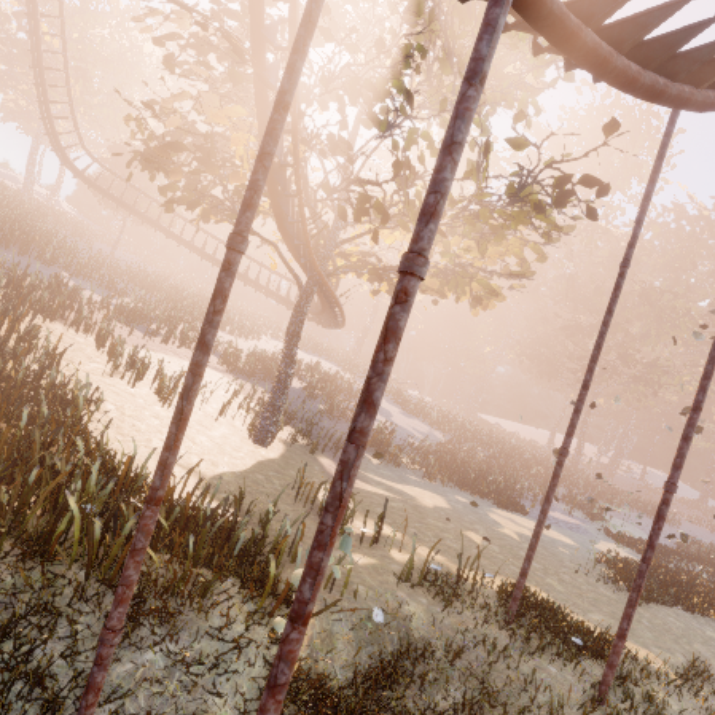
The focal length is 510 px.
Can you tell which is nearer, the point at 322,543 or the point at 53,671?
the point at 322,543

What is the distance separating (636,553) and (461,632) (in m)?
19.9

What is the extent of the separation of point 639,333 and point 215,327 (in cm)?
5544

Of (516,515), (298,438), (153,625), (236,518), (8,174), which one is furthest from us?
(8,174)

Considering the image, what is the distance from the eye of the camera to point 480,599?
36.7 ft

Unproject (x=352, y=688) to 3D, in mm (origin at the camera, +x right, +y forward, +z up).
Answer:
(-77, 7555, -5066)

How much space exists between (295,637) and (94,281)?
114 feet

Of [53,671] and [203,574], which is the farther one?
[203,574]

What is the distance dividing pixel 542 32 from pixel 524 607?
1066 centimetres

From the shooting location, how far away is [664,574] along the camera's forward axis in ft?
67.3

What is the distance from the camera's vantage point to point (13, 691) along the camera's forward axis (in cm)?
505

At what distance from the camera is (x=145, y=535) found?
4.82 meters

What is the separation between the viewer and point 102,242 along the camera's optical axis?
5408cm

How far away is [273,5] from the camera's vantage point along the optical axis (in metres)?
17.4

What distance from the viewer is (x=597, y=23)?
6391 millimetres

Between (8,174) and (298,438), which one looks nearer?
(298,438)

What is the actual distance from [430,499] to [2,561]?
16.8 meters

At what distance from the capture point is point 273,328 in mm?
49059

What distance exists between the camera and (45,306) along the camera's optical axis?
20.4 metres

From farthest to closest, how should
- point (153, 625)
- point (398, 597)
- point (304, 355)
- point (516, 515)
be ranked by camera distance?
point (304, 355)
point (516, 515)
point (398, 597)
point (153, 625)

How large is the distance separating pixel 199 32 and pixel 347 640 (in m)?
16.5

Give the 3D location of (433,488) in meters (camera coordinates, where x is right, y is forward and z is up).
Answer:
(3.58, 23.80, -6.20)

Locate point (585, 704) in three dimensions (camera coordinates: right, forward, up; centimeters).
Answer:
(373, 818, -571)
